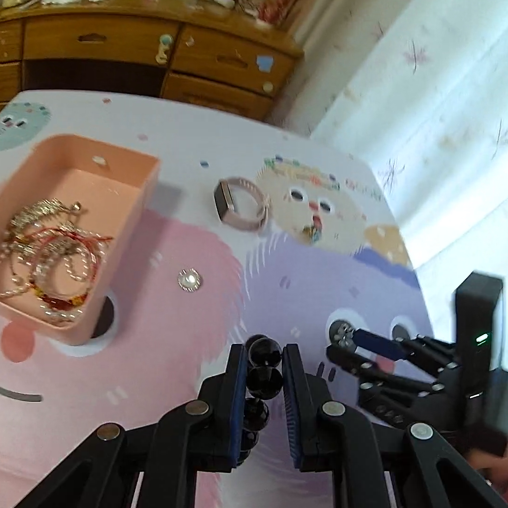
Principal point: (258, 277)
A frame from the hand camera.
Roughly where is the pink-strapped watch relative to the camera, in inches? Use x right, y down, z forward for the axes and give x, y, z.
(-1.5, -3.5, 11.4)
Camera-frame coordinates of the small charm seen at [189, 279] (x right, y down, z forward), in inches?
(-2.4, -0.1, 10.0)
